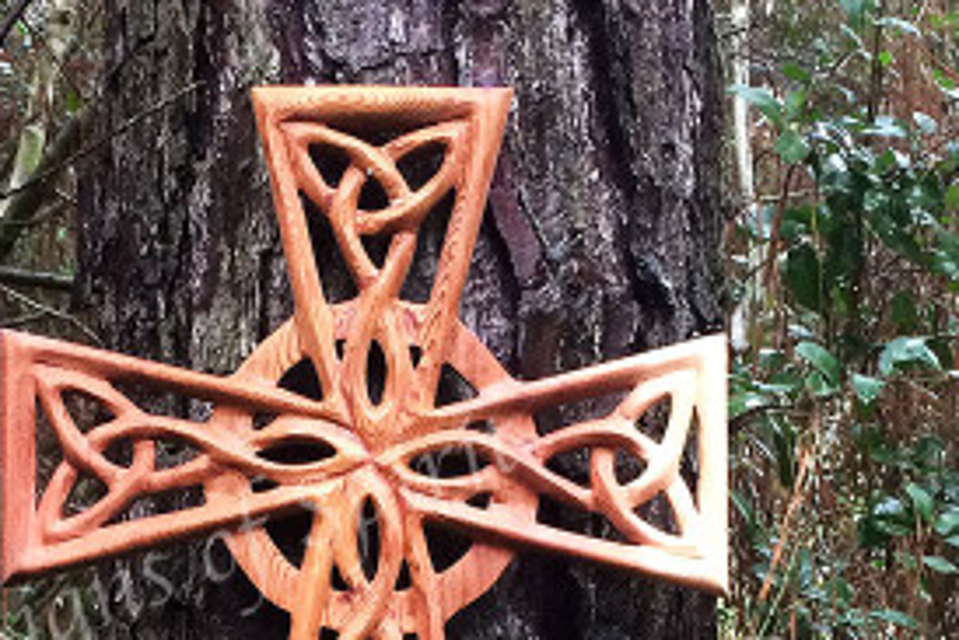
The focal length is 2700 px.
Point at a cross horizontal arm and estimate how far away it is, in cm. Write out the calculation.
Position in the image: (148, 452)
Endpoints: (5, 456), (355, 449)
Apparent size = sqrt((355 - 5)^2 + (456 - 449)^2) = 350 px
Physical size: about 15.8 cm
Depth = focal length * physical size / apparent size = 2700 * 15.8 / 350 = 121.9 cm
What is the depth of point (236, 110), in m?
1.24
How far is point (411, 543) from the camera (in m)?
1.20
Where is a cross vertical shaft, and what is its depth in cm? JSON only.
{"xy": [372, 592], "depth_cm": 119.3}
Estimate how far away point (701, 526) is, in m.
1.21
